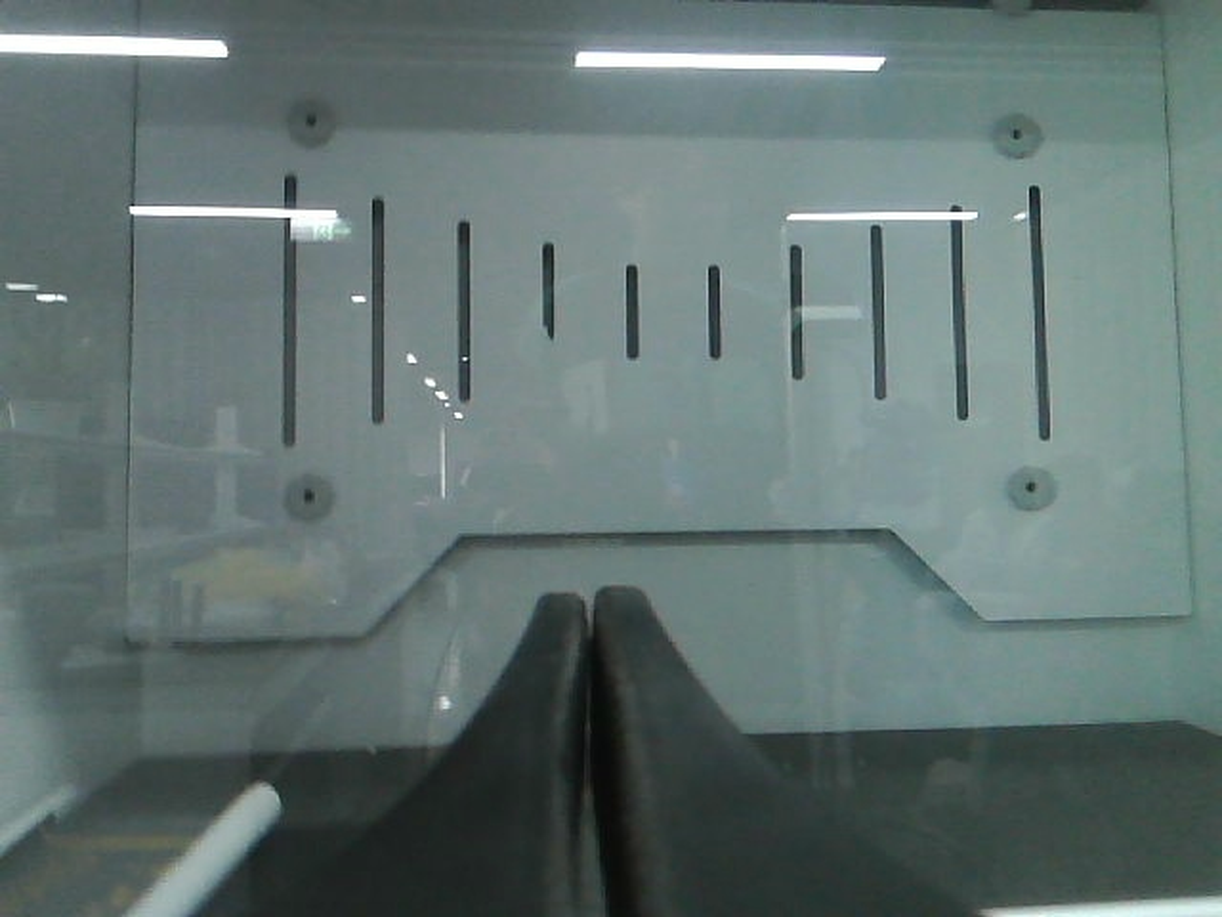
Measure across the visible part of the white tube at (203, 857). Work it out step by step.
True size ~ 3.8 cm
Endpoints: (191, 845), (226, 880)
Size in pixels = sqrt((226 - 191)**2 + (880 - 845)**2) = 49 px
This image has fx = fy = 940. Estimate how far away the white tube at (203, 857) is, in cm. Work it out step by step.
Depth = focal length * true size / size in pixels = 940 * 3.8 / 49 = 72.9 cm
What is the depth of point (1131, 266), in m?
1.161
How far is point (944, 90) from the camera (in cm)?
116.2
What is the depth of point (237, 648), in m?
1.086
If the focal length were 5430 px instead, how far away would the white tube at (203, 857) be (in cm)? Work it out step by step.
Depth = focal length * true size / size in pixels = 5430 * 3.8 / 49 = 421.1 cm
